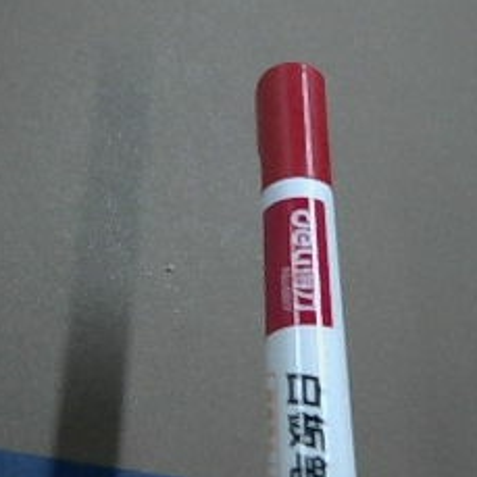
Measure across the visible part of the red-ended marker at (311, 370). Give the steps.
Physical span ~ 1.3 cm
Edges: (269, 372), (346, 370)
Span in the image = sqrt((346 - 269)**2 + (372 - 370)**2) = 77 px
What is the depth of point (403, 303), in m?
0.283
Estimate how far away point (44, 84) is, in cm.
26.8
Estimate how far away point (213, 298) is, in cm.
25.7
